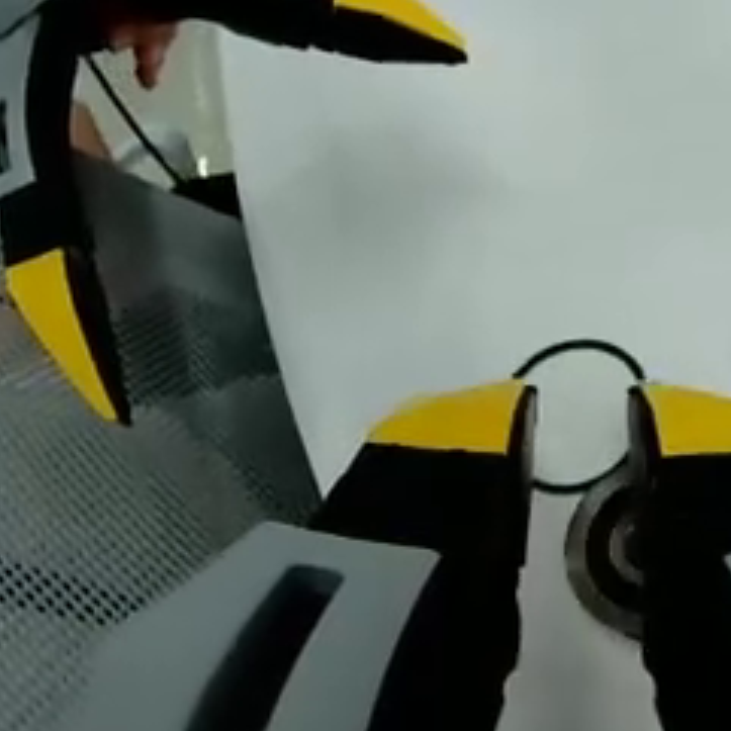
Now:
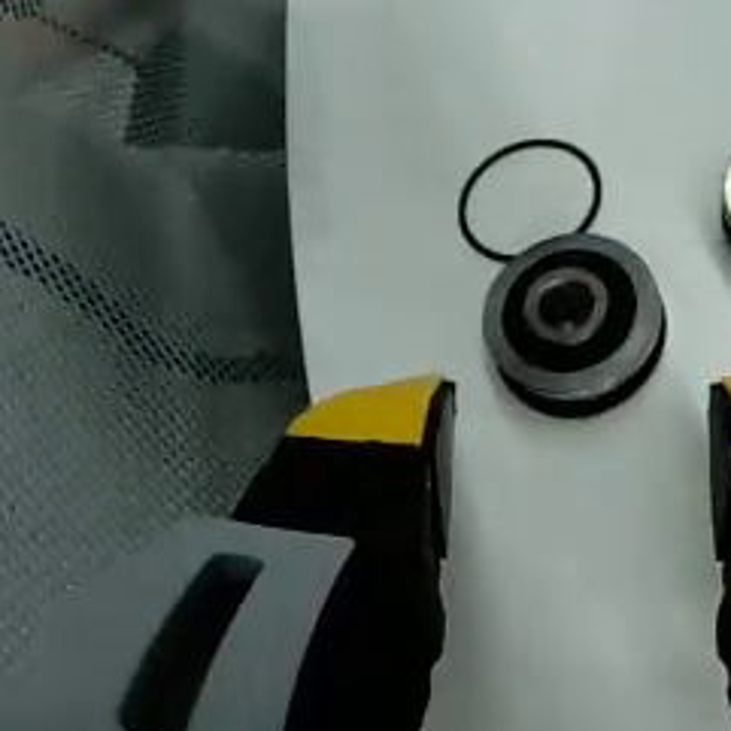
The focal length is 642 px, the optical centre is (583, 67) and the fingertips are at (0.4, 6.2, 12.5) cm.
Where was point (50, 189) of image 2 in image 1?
[58, 493]
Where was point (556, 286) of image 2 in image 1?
[634, 529]
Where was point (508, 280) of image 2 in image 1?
[585, 524]
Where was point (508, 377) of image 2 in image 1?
[595, 608]
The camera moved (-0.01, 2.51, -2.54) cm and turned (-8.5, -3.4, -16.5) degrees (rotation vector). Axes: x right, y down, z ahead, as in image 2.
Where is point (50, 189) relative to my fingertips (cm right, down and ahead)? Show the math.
Match in image 1: (58, 493)
Lens distortion: too large to triangulate
Estimated depth ≈ 15.5 cm
Right of the camera ≈ -17.6 cm
Down from the camera ≈ 4.0 cm
Offset = (right, down, depth) − fingertips = (-17.6, 4.0, 15.5) − (0.4, 6.2, 12.5) = (-18.0, -2.2, 3.0) cm
Between the fingers? no
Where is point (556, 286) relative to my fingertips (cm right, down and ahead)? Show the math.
Match in image 1: (634, 529)
Lens distortion: too large to triangulate
Estimated depth ≈ 14.4 cm
Right of the camera ≈ -0.6 cm
Down from the camera ≈ 5.1 cm
Offset = (right, down, depth) − fingertips = (-0.6, 5.1, 14.4) − (0.4, 6.2, 12.5) = (-1.0, -1.1, 1.9) cm
Between the fingers? no
